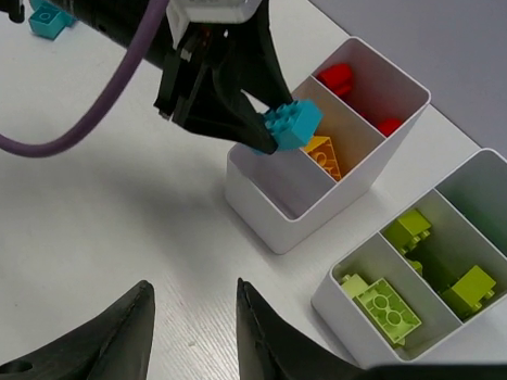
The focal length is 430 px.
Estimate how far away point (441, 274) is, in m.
0.37
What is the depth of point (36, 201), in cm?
44.8
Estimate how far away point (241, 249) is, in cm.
43.2
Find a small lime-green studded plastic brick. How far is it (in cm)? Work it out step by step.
Position in the image: (467, 296)
Edges: (453, 309), (489, 276)
Size in pixels = √((489 − 453)² + (309 − 276)²) = 49 px
Real size ≈ 3.7 cm
Depth = focal length × real size / size in pixels = 430 × 3.7 / 49 = 32.5 cm
